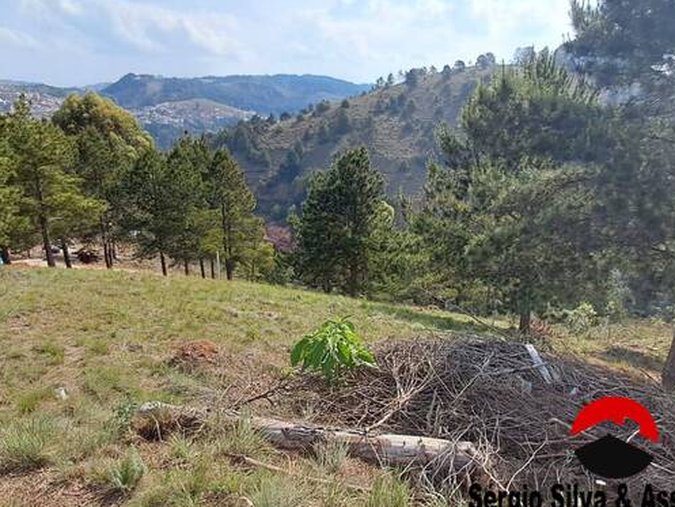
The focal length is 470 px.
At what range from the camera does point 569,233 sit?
27.4ft

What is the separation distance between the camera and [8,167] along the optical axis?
15699mm

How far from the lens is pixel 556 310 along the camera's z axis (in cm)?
1203

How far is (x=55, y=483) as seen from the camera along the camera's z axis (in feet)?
11.6

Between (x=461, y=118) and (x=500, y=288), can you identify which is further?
(x=461, y=118)

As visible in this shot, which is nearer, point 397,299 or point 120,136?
point 397,299

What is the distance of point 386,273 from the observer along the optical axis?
22106 millimetres

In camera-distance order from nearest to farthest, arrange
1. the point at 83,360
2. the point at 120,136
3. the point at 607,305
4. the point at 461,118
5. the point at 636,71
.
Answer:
the point at 83,360 → the point at 636,71 → the point at 607,305 → the point at 461,118 → the point at 120,136

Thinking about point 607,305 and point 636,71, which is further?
point 607,305

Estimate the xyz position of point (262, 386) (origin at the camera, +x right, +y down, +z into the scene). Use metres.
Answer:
(-0.85, 1.54, 5.42)

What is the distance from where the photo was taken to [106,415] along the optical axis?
15.2 ft

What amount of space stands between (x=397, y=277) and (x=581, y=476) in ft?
62.0

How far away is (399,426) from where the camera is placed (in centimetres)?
429

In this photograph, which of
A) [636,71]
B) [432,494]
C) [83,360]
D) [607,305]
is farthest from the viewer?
[607,305]

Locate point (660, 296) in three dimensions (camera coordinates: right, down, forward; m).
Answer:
(5.83, 0.78, 8.06)

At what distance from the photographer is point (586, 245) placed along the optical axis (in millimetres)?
8307

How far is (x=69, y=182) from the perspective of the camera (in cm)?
2014

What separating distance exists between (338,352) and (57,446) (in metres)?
2.60

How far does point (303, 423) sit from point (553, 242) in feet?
20.6

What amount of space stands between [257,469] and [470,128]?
13.1 m

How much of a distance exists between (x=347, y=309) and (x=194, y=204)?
45.9 ft

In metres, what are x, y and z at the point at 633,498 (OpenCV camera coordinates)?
(2.31, 1.91, 3.42)

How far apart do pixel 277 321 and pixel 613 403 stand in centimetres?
640
